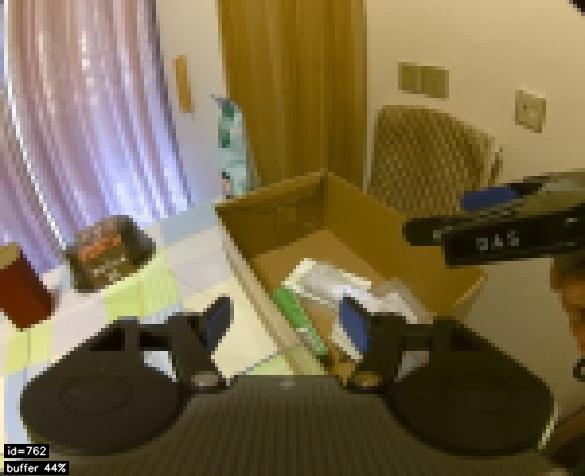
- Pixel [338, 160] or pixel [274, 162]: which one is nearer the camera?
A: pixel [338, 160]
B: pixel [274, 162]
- B
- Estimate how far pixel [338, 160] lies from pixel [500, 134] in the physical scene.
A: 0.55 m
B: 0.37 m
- A
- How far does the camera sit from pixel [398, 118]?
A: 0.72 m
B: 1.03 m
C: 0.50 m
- A
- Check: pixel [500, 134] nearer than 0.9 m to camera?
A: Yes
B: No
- A
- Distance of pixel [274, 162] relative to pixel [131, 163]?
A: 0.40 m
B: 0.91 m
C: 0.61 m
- B
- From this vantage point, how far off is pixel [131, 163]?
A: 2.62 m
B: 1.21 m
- B
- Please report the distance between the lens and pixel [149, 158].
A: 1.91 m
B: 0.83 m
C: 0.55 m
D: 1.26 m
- D
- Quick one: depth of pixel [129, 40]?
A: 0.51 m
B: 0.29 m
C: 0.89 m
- C
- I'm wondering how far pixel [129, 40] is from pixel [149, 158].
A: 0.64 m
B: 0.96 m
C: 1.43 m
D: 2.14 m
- A
